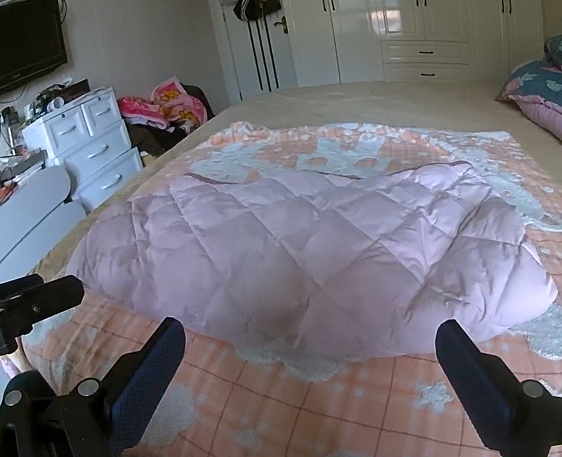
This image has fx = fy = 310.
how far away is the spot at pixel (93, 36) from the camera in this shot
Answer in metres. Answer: 1.572 metres
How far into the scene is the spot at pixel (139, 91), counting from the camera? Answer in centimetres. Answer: 214.8 centimetres
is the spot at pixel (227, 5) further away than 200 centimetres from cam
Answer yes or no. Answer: Yes
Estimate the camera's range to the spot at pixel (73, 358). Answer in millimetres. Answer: 336 millimetres
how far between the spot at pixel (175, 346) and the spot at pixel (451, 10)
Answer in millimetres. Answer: 2956 millimetres
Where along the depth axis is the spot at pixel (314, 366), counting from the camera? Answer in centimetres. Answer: 29.4 centimetres
